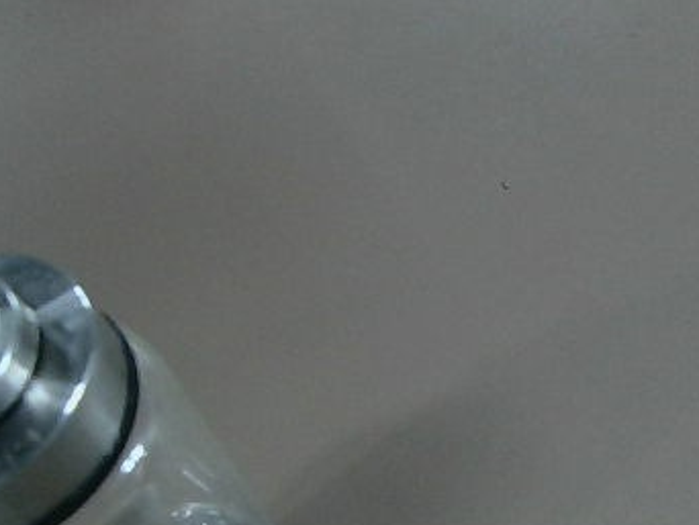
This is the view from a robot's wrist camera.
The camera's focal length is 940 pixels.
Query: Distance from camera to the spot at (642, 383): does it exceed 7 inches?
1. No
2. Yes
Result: 2.
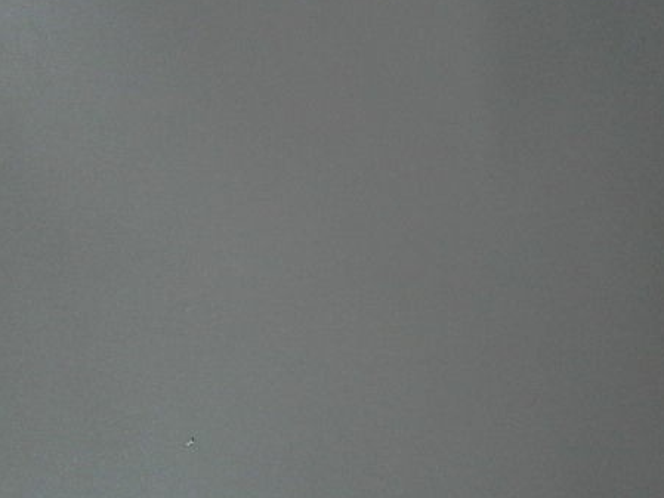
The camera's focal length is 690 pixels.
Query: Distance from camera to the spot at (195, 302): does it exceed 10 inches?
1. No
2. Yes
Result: 2.
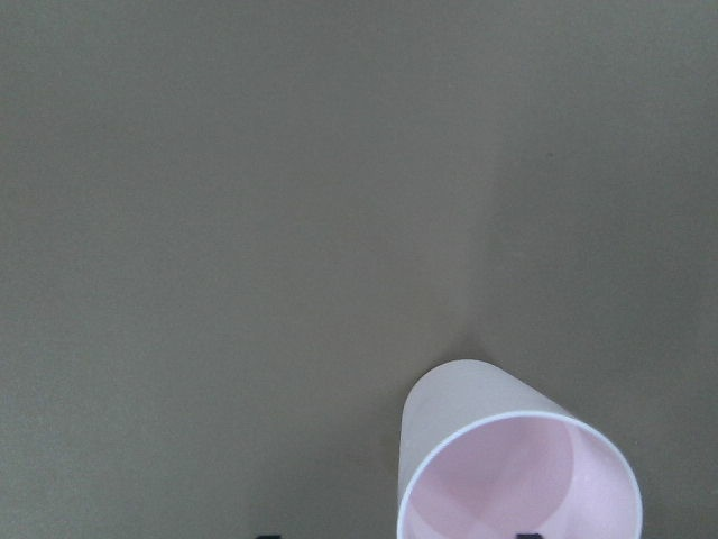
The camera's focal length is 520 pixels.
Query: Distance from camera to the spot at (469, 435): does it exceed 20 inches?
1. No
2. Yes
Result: 1.
